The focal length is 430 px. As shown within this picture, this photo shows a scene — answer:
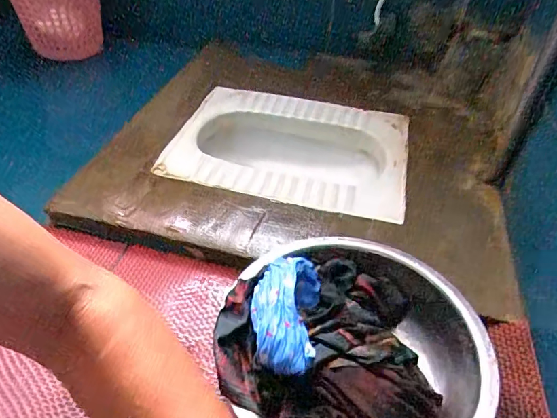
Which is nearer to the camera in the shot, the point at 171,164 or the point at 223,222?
the point at 223,222

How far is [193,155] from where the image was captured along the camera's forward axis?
2.950 feet

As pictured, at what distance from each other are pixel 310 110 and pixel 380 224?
0.423m

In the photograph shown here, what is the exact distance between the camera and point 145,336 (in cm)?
27.5

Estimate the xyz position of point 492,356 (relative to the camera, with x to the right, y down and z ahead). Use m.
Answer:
(0.255, 0.176, 0.508)

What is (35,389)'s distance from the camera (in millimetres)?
540

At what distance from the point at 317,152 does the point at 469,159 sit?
1.145 feet

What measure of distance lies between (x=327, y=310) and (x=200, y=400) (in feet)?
0.976

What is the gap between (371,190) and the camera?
1.004m

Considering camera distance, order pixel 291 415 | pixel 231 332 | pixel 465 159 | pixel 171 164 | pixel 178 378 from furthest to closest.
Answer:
pixel 171 164, pixel 465 159, pixel 231 332, pixel 291 415, pixel 178 378

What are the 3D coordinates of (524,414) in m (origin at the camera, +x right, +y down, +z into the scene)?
(0.312, 0.261, 0.539)

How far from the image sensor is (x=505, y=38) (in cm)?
54.3

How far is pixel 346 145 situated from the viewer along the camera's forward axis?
1.008 m

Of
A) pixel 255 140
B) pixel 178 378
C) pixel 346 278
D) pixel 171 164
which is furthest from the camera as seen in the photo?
pixel 255 140

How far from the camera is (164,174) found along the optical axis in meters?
0.826

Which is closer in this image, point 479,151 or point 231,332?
point 231,332

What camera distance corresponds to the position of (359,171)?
1001 mm

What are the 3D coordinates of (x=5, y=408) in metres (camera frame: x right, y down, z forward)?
(-0.337, 0.246, 0.524)

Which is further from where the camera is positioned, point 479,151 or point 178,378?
point 479,151

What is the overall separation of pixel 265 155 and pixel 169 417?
0.865 m

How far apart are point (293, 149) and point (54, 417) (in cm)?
73.3

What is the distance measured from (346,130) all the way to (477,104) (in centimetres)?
34.0

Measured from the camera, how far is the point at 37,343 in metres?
0.257
